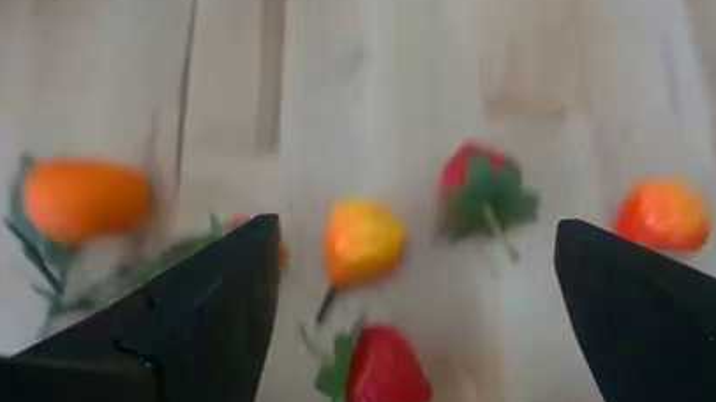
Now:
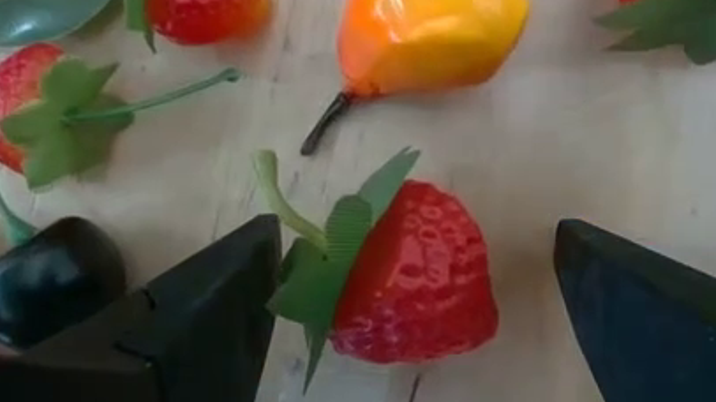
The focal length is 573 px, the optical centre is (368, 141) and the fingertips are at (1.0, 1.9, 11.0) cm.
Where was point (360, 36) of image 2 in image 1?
[333, 261]
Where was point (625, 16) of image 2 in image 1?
[447, 227]
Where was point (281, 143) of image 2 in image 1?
[304, 320]
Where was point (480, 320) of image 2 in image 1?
[422, 391]
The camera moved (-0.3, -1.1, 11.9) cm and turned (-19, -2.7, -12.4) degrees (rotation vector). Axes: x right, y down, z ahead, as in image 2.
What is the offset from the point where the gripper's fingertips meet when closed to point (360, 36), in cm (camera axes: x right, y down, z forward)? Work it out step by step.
Match in image 1: (333, 261)
Lens distortion: small, but the parallax is too slight for a reliable depth
Depth ≈ 9.6 cm
Right of the camera = (x - centre x) * depth / focal length = (360 - 368) * 9.6 / 573 = -0.1 cm
Down from the camera = (y - centre y) * depth / focal length = (36 - 141) * 9.6 / 573 = -1.8 cm
From the fingertips = (right, down, depth) - fingertips = (-0.1, -1.8, 9.6) - (1.0, 1.9, 11.0) = (-1.1, -3.7, -1.4) cm
Between the fingers? no
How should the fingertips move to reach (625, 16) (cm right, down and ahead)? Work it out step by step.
Match in image 1: (447, 227)
Lens distortion: small
Without the rotation = (447, 227) rotated by (19, 2.7, 12.4) degrees = (475, 55)
Disparity in x = 475 - 625 = -150 px
Pixels from centre = 475 - 368 = 107 px
Depth = (focal length * move right - pixels from centre * move ahead) / disparity = (573 * (-0.3) - 107 * 11.9) / (-150) = (-171.9 - 1273.3) / (-150) = -1445.2 / (-150) = 9.6 cm
Right of the camera = (x - centre x) * depth / focal length = (625 - 368) * 9.6 / 573 = 4.3 cm
Down from the camera = (y - centre y) * depth / focal length = (16 - 141) * 9.6 / 573 = -2.1 cm
From the fingertips = (right, down, depth) - fingertips = (4.3, -2.1, 9.6) - (1.0, 1.9, 11.0) = (3.3, -4.0, -1.4) cm
Between the fingers? no
